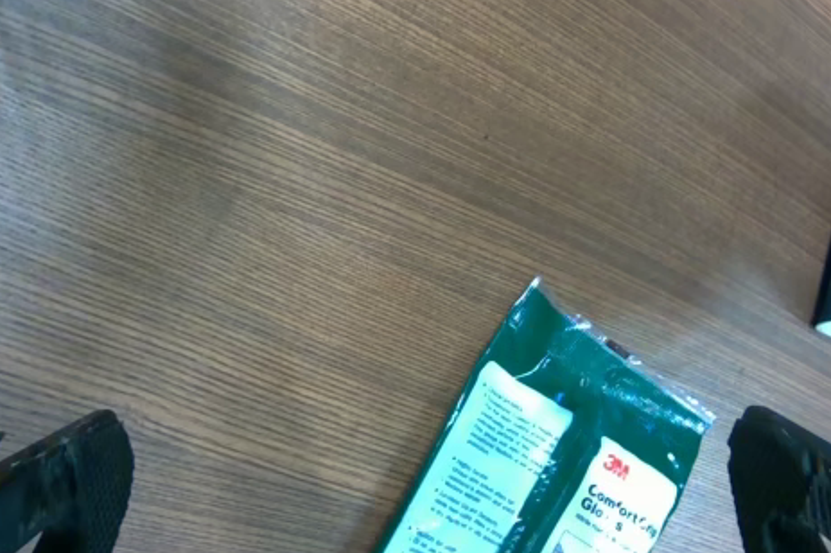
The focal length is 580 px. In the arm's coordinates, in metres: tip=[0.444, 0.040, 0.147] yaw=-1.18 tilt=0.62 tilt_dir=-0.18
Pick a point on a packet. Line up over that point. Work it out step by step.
Packet: pixel (562, 456)
Going straight down, the gripper lands at: (291, 337)
Offset right in the image ≈ 0.125 m
Offset up in the image ≈ -0.058 m
Image right, in the arm's axes = (cos(yaw), sin(yaw)) = (cos(-1.18), sin(-1.18)) = (0.381, -0.925)
Image up, in the arm's axes = (-sin(yaw), cos(yaw)) = (0.925, 0.381)
Move = offset right · image right + offset up · image up = 0.125 · (0.381, -0.925) + (-0.058) · (0.925, 0.381) = (-0.006, -0.138) m
Target = tip + move = (0.444, 0.040) + (-0.006, -0.138) = (0.438, -0.098) m
Length of the move = √((-0.006)² + (-0.138)²) = 0.138 m
Lined up before moving (within 0.02 m)? 0.138 ≥ 0.02, so no
